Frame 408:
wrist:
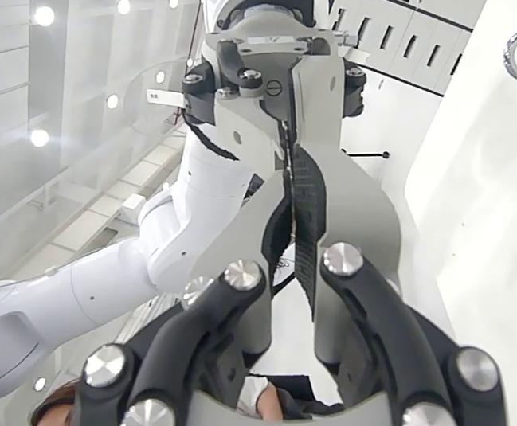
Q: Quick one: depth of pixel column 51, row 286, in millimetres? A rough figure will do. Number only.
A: 490
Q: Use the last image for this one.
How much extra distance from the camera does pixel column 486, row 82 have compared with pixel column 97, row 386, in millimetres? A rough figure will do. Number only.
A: 313
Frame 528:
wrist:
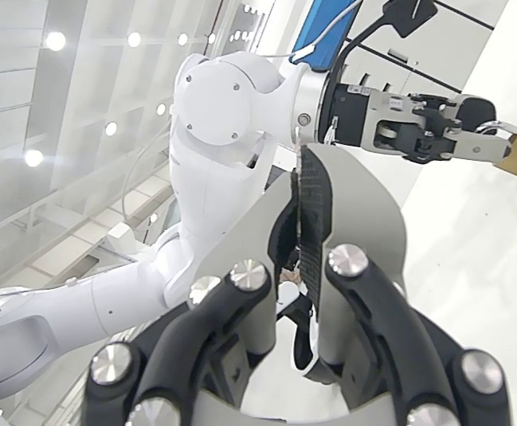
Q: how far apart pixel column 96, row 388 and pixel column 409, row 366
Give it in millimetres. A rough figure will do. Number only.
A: 56
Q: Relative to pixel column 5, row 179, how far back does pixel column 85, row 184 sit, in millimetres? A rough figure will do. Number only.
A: 1163
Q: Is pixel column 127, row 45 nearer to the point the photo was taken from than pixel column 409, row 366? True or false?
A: false
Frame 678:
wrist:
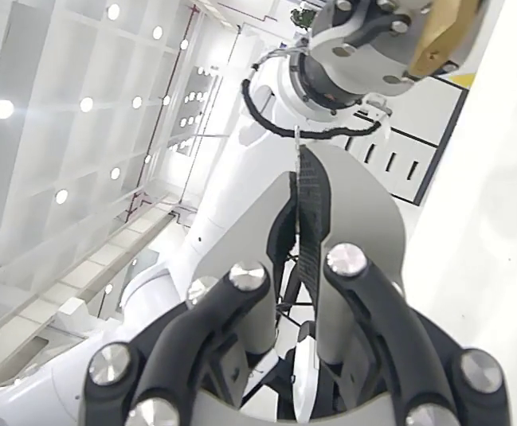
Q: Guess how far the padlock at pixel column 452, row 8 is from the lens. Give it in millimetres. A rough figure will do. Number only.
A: 142
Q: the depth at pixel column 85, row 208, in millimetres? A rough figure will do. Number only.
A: 5514
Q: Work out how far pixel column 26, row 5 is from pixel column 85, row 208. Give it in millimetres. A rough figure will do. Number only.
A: 2873
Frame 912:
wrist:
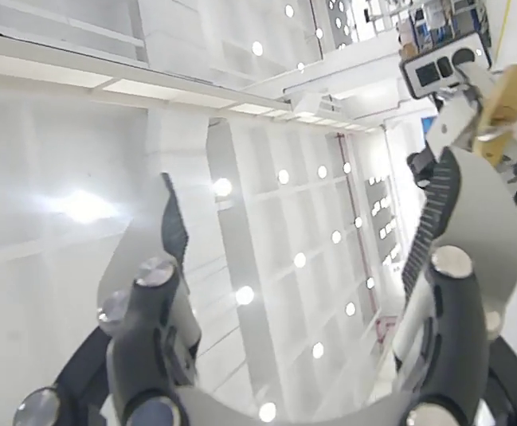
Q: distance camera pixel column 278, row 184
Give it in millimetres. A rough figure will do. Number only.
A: 5187
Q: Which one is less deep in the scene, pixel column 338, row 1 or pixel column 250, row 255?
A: pixel column 250, row 255
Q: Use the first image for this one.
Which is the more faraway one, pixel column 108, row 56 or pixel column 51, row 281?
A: pixel column 108, row 56
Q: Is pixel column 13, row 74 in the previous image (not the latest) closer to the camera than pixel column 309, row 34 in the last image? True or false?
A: true
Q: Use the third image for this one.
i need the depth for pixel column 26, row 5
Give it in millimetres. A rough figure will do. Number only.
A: 3306
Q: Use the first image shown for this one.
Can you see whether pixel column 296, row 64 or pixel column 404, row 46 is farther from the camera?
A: pixel column 404, row 46
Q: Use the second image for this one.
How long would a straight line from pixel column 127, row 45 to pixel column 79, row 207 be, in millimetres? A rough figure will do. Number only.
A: 2255
